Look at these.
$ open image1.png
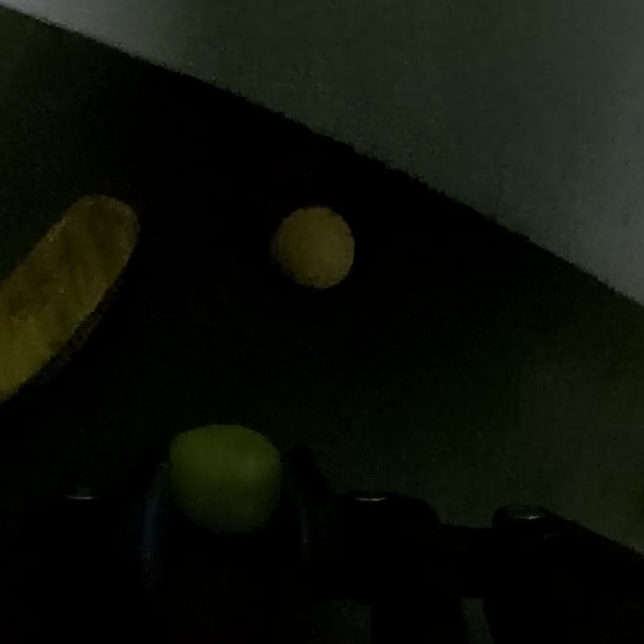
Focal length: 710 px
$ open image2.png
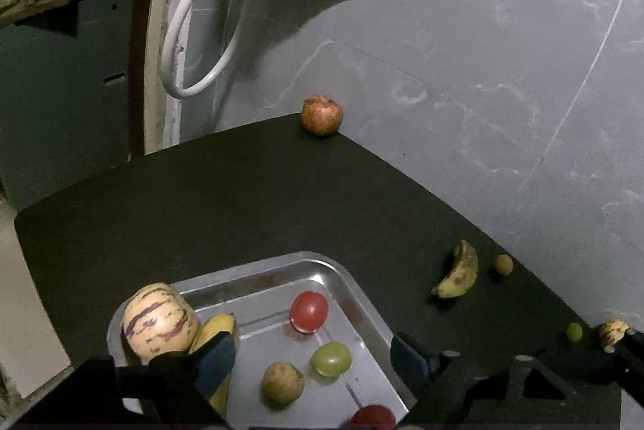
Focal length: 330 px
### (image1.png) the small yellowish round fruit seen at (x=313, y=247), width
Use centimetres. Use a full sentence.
To fit around the small yellowish round fruit seen at (x=313, y=247), the fingers should spread 2.7 centimetres.

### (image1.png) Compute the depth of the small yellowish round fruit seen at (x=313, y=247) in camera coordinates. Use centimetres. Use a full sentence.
From the lens, the small yellowish round fruit seen at (x=313, y=247) is about 21.9 centimetres away.

